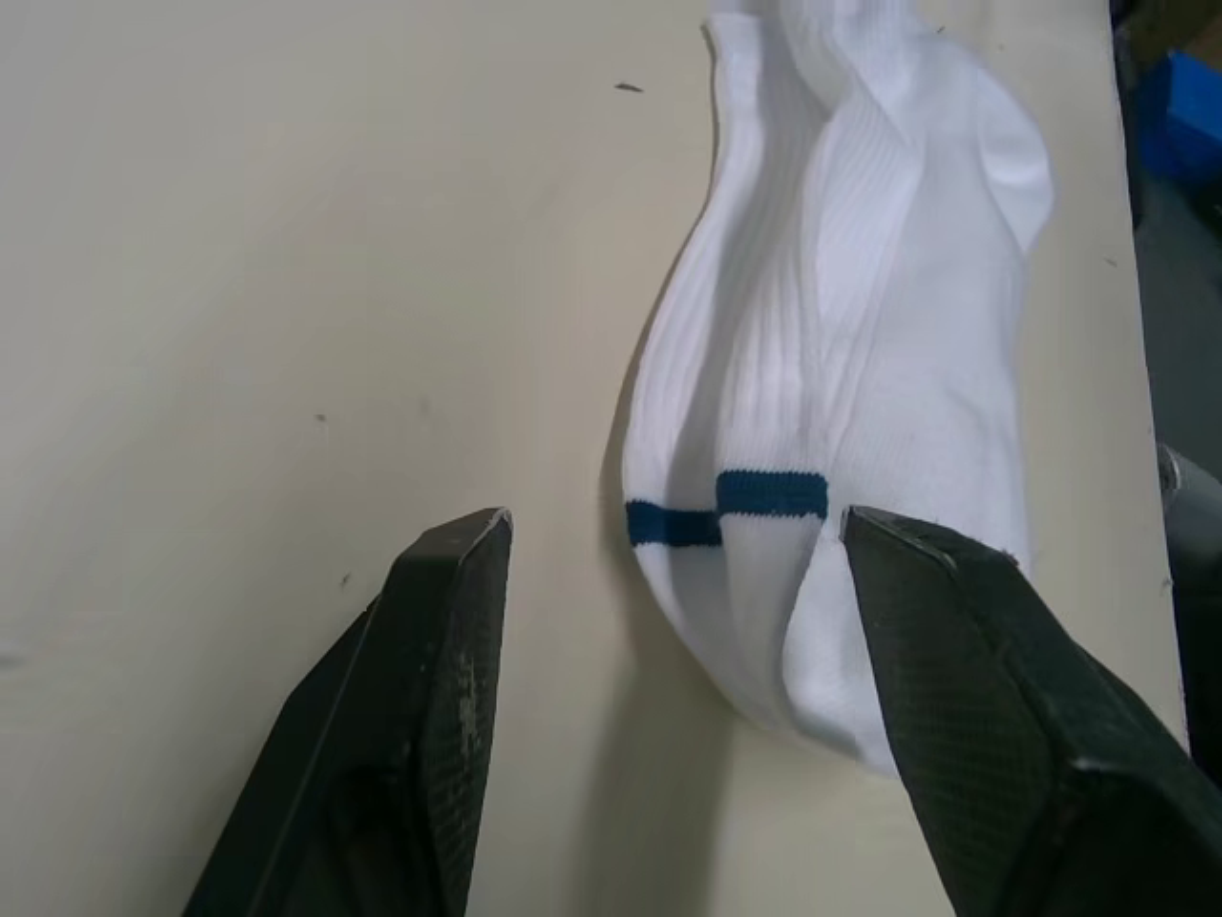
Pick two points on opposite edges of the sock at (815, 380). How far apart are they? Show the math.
Real size: about 7.6 cm
Edges: (640, 368), (1014, 394)
Size in pixels = sqrt((1014 - 640)^2 + (394 - 368)^2) = 375 px
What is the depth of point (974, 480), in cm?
12.9
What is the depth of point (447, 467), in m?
0.132
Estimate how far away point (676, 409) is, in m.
0.147
